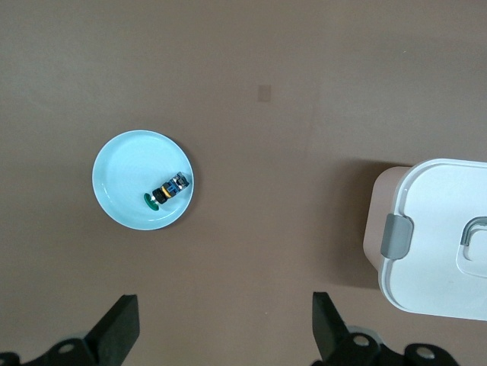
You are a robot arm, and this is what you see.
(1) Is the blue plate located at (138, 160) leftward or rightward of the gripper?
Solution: left
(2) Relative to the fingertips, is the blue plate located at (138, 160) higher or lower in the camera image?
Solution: higher
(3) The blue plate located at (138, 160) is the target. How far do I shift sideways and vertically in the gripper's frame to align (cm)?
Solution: 19 left / 8 up
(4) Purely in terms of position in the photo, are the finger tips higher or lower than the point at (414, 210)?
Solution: lower
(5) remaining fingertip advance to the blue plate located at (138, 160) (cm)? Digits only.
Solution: 39
